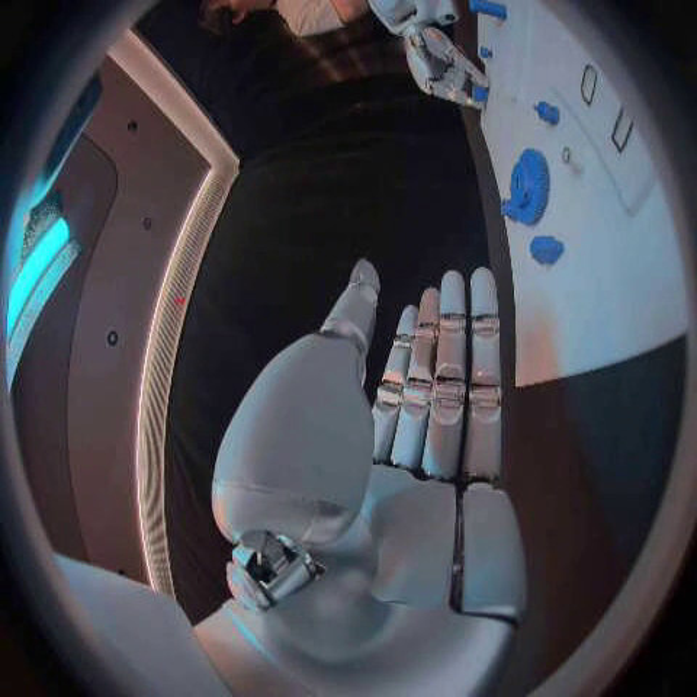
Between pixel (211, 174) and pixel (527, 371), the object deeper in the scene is pixel (211, 174).
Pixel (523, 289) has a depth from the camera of 6 inches.
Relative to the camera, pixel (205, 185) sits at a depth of 45 inches.
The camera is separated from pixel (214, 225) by 53 inches.
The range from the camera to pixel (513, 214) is 6 inches.
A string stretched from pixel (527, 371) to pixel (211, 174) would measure 80 inches.
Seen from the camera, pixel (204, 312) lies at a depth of 44 inches.
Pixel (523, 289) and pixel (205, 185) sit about 77 inches from each other.
